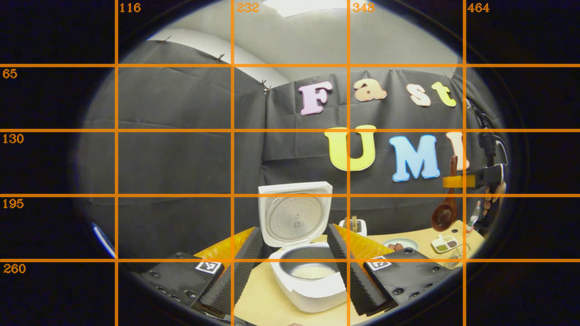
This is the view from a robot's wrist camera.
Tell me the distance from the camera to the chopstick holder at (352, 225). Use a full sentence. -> The z-distance from the camera to the chopstick holder at (352, 225) is 53.4 centimeters.
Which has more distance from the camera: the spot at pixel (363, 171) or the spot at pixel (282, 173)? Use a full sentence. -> Of the pair the spot at pixel (282, 173) and the spot at pixel (363, 171), the one farther out is the spot at pixel (282, 173).
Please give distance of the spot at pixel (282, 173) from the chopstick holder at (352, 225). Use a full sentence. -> The chopstick holder at (352, 225) lies at a distance from the spot at pixel (282, 173) of about 69.8 centimeters.
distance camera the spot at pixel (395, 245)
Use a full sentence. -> The spot at pixel (395, 245) has a depth from the camera of 45.8 centimeters.
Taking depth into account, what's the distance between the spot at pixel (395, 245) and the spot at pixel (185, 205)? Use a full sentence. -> The distance from the spot at pixel (395, 245) to the spot at pixel (185, 205) is 111.4 centimeters.
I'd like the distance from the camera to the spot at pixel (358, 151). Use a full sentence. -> The spot at pixel (358, 151) sits 88.7 centimeters from the camera.
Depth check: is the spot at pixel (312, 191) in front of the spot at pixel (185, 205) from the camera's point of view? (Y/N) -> Y
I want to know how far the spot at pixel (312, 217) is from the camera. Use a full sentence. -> In this image, the depth of the spot at pixel (312, 217) is roughly 48.3 centimeters.
